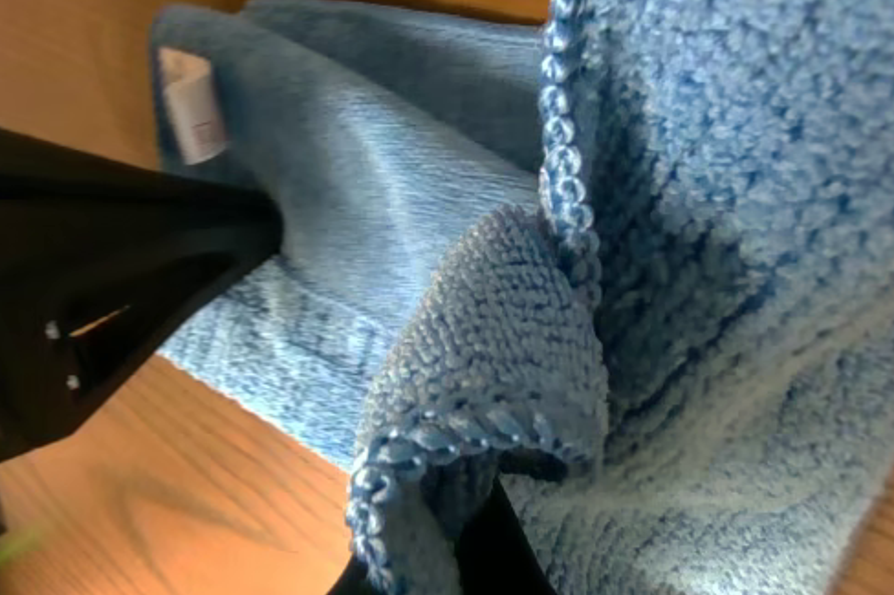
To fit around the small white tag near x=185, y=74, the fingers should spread 1 centimeter.
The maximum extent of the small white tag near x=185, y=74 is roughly 3 centimeters.
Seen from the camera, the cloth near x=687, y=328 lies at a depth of 11 centimeters.
